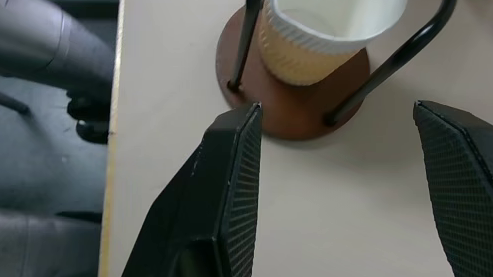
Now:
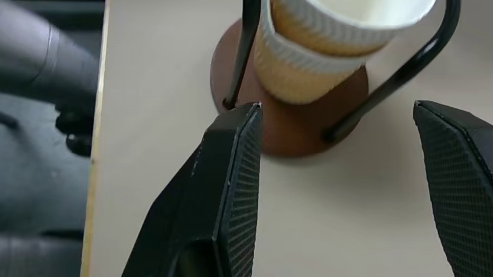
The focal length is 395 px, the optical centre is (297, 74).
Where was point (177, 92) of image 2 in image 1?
[185, 75]
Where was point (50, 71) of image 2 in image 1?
[62, 57]
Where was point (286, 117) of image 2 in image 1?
[290, 100]
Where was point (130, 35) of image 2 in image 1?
[140, 21]
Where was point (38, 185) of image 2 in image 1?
[51, 170]
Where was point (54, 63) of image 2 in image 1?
[66, 49]
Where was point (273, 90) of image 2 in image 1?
[277, 71]
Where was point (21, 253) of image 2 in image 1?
[37, 231]
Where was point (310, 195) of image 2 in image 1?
[313, 175]
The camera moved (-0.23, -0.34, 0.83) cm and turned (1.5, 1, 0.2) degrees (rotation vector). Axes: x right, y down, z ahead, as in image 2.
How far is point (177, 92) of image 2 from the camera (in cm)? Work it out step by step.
In image 1: (185, 75)
Lens distortion: small
Corrected for the turn = (185, 75) rotated by (-1.5, -1, -0.2) degrees = (177, 86)
Parallax in y = 86 − 92 = -6 px, too small to triangulate
Estimated depth ≈ 25.1 cm
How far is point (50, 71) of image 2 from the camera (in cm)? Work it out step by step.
In image 1: (62, 57)
Lens distortion: small
Corrected for the turn = (62, 57) rotated by (-1.5, -1, -0.2) degrees = (53, 68)
Parallax in x = 53 − 50 = 3 px, too small to triangulate
Estimated depth ≈ 46.0 cm
